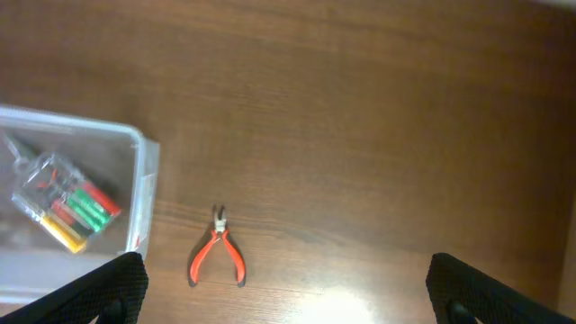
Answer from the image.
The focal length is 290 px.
Operator: What's the z-distance of the container at (106, 148) from the camera?
Robot: I'd say 38.3 cm.
Operator: I'm aiming for the container at (106, 148): left or right from here?
Robot: Looks like left.
